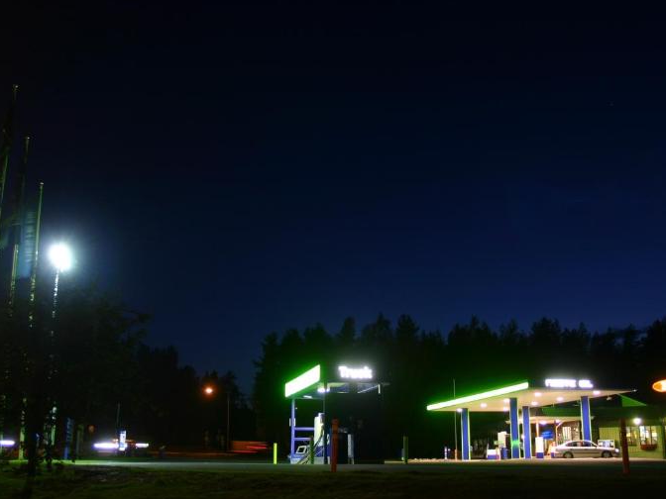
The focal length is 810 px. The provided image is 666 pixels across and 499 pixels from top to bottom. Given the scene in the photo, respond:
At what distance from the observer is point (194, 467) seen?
28.1 metres

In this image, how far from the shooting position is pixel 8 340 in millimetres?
23803

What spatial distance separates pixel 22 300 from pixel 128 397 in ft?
14.7

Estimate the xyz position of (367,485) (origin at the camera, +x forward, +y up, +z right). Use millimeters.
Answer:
(18667, -5414, 777)

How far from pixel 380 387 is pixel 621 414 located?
27.4m

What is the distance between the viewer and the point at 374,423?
35112 mm

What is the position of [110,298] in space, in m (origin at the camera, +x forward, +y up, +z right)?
(25.11, -1.53, -6.93)

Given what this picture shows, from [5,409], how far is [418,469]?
12639mm

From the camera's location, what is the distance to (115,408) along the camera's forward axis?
93.2 feet

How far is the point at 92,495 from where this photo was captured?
795 inches

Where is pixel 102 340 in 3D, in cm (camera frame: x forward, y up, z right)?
(2448, -275, -700)

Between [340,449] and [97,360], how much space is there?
14.7 meters

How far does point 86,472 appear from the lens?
24.1m

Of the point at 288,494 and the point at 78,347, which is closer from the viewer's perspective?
the point at 288,494

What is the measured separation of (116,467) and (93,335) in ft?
17.2

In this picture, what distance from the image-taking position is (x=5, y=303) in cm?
2514

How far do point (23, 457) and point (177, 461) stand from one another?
8.29 metres

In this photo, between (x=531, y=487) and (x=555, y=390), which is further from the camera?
(x=555, y=390)

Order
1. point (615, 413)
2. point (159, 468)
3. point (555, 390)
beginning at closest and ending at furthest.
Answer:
point (159, 468)
point (555, 390)
point (615, 413)

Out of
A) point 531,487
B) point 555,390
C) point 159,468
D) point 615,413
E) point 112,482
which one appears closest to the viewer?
point 531,487

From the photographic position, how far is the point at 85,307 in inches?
958

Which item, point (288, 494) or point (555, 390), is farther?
point (555, 390)

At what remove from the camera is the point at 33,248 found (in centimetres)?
3302
